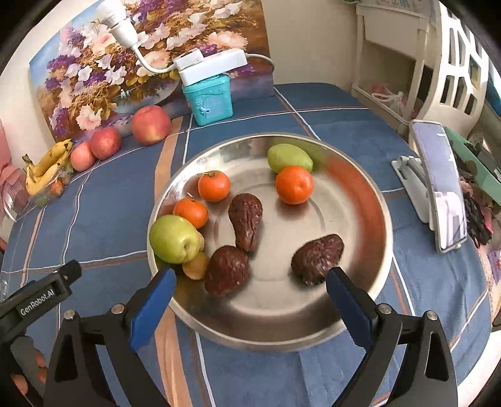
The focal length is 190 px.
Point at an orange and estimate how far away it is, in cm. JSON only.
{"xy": [293, 181], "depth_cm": 17.7}
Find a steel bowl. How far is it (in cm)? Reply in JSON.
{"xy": [275, 312], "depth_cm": 14.2}
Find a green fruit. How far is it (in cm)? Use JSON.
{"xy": [174, 239], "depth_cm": 13.3}
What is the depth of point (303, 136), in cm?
21.3
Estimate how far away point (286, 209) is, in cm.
19.8
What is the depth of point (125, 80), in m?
0.26
